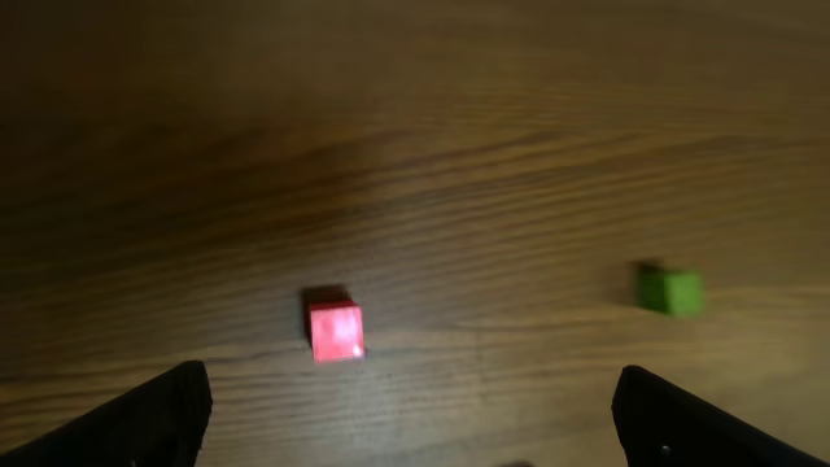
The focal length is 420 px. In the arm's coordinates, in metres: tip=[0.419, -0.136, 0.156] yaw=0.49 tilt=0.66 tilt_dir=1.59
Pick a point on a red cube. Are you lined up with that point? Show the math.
Red cube: at (335, 318)
Where the gripper would land, going straight down: (336, 326)
Error right in the picture ≈ -0.001 m
Error up in the picture ≈ 0.005 m
Picture right, in the arm's axes = (cos(yaw), sin(yaw)) = (cos(0.49), sin(0.49)) = (0.882, 0.471)
Picture up, in the arm's axes = (-sin(yaw), cos(yaw)) = (-0.471, 0.882)
Move = error right × picture right + error up × picture up = -0.001 × (0.882, 0.471) + 0.005 × (-0.471, 0.882) = (-0.003, 0.004) m
New position = tip + move = (0.419, -0.136) + (-0.003, 0.004) = (0.416, -0.132) m
Distance to move = √((-0.003)² + 0.004²) = 0.005 m
Lined up (within 0.02 m)? 0.005 < 0.02, so yes
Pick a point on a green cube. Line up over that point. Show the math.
Green cube: at (669, 293)
Where the gripper would land, going straight down: (336, 326)
Error right in the picture ≈ 0.228 m
Error up in the picture ≈ 0.020 m
Picture right, in the arm's axes = (cos(yaw), sin(yaw)) = (cos(0.49), sin(0.49)) = (0.882, 0.471)
Picture up, in the arm's axes = (-sin(yaw), cos(yaw)) = (-0.471, 0.882)
Move = error right × picture right + error up × picture up = 0.228 × (0.882, 0.471) + 0.020 × (-0.471, 0.882) = (0.192, 0.125) m
New position = tip + move = (0.419, -0.136) + (0.192, 0.125) = (0.611, -0.011) m
Distance to move = √(0.192² + 0.125²) = 0.229 m
Lined up before moving (within 0.02 m)? 0.229 ≥ 0.02, so no
